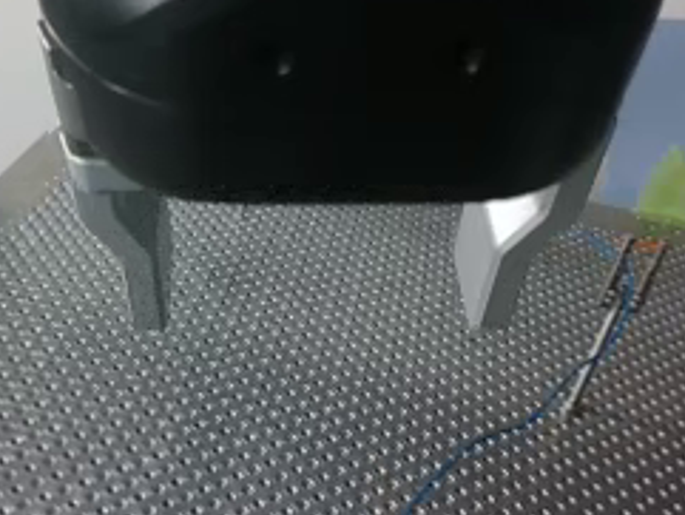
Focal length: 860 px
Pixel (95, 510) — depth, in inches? Its depth is about 22.0 in.
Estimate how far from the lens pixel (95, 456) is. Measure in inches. Somewhere near 23.5 in.
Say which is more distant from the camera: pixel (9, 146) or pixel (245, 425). Pixel (9, 146) is the more distant one.
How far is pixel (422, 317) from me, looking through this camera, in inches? It's about 32.2 in away.
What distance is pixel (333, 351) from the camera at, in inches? 29.6 in.
